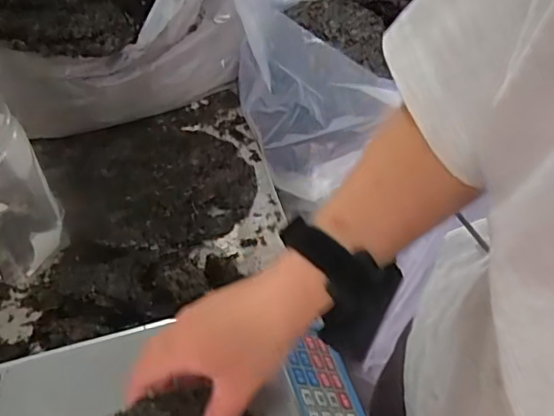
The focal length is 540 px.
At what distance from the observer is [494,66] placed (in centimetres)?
31.9

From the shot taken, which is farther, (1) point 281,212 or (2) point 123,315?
(1) point 281,212

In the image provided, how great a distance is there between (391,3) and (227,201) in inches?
18.18

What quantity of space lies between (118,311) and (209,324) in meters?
0.274

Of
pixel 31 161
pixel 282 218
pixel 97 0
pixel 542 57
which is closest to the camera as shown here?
pixel 542 57

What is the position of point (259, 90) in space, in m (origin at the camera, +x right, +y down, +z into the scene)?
(-0.026, -0.163, 0.756)

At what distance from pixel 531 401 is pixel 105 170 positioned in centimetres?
65.2

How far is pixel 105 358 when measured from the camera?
1.377 feet

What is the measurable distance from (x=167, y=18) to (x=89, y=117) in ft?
0.600

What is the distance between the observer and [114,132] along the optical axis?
81.9 cm

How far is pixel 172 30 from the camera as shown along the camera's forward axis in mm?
770

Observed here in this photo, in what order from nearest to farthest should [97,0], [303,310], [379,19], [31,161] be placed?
[303,310], [31,161], [97,0], [379,19]

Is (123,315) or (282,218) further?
(282,218)

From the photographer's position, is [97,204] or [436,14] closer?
[436,14]

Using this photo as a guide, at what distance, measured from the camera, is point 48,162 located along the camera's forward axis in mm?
805

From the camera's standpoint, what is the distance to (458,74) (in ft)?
1.099

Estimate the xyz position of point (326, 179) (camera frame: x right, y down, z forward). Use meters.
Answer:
(0.067, -0.039, 0.764)

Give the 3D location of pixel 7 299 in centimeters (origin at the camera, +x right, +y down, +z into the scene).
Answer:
(-33.5, 11.4, 64.5)

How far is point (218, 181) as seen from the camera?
0.777m

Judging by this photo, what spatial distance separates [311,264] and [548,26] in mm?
174

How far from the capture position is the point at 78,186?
0.727 metres

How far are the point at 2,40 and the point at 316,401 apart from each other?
486 millimetres

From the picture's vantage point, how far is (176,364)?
344 mm
